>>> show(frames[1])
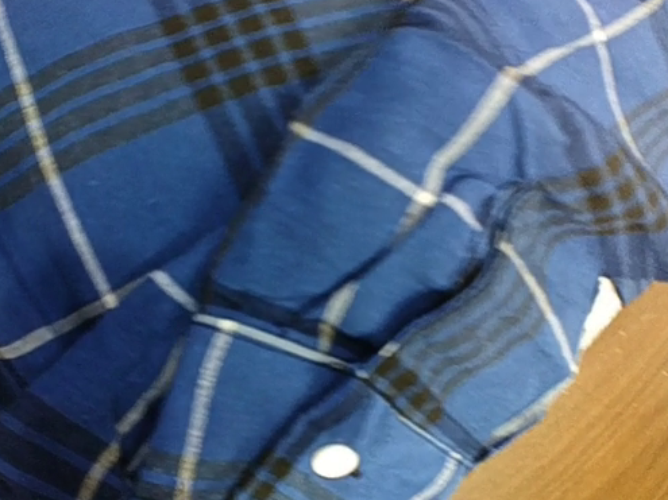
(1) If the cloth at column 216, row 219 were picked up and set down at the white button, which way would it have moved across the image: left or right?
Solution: Right
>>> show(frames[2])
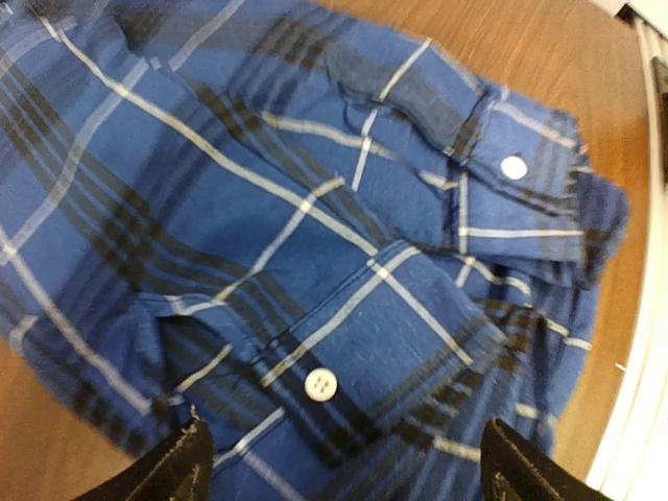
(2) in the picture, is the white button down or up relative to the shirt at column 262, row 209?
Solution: Down
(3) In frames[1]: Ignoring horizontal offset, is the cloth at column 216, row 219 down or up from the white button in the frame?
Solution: Up
